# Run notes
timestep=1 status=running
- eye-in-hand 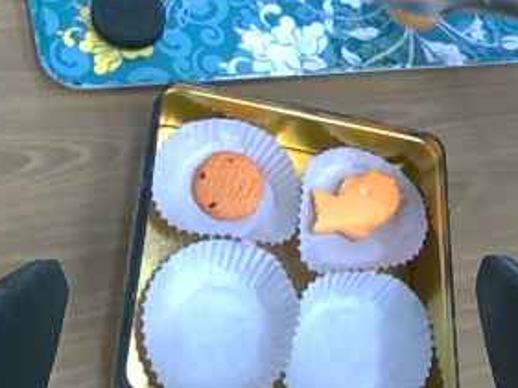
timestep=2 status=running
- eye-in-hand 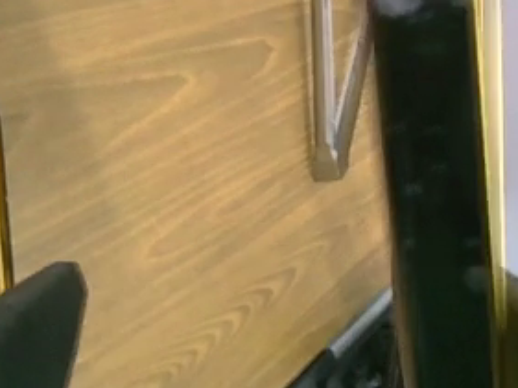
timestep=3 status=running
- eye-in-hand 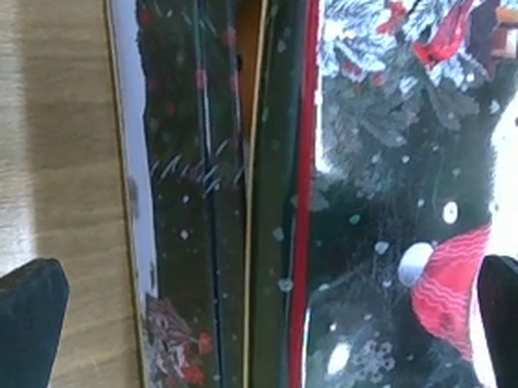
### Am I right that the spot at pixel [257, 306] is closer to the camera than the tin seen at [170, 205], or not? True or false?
True.

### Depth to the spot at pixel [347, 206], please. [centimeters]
15.4 cm.

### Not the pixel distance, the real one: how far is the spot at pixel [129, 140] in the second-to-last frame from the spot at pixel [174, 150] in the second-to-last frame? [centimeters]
3.9 cm.

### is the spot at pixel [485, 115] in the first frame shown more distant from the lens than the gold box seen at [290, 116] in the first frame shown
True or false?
True.

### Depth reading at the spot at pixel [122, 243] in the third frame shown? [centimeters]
21.4 cm.

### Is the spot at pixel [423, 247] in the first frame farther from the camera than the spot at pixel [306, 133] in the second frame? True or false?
False.

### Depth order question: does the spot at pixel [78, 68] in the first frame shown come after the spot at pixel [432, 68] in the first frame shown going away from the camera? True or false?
False.

